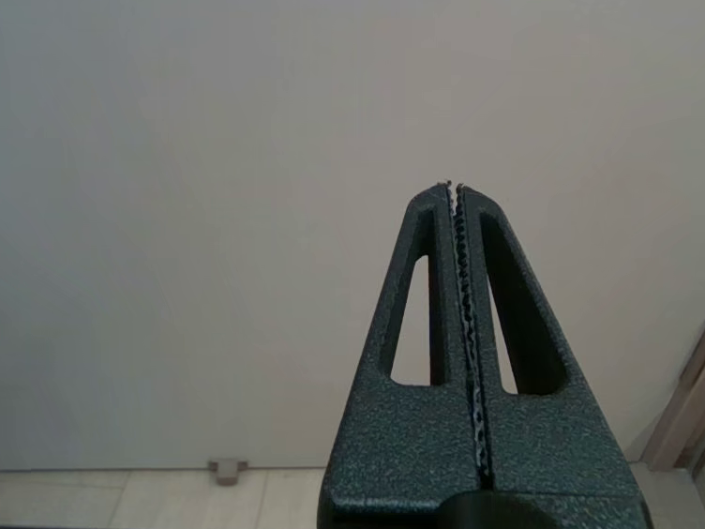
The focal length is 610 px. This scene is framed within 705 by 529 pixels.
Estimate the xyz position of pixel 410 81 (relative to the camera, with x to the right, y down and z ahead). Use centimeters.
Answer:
(5.0, -15.8, 51.3)

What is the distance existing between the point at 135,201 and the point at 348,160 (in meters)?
0.215

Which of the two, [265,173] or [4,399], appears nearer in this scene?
[265,173]

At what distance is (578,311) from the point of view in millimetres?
679

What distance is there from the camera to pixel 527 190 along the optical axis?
0.577 m

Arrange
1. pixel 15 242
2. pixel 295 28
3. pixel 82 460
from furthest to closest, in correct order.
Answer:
1. pixel 82 460
2. pixel 15 242
3. pixel 295 28

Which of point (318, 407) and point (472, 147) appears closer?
point (472, 147)

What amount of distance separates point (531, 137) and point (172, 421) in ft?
1.928

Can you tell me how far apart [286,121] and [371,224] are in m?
0.136

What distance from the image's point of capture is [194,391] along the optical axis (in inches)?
30.79

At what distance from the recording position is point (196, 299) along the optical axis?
684mm

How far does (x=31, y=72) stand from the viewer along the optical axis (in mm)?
527

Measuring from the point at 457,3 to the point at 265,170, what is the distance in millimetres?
230

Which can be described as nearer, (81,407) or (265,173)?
(265,173)

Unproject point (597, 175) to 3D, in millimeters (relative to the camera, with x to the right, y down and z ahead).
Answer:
(236, -85, 563)

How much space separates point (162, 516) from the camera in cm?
85.0

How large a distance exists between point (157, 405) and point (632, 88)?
2.185 ft

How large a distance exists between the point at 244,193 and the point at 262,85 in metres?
0.115

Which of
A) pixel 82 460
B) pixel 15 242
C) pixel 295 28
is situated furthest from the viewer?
pixel 82 460

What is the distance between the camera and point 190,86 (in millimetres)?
526

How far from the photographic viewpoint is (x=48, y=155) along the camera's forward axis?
57.8 centimetres

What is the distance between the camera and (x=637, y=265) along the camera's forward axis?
2.078 ft

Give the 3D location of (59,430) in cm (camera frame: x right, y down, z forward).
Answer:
(-39.3, 22.2, 84.9)
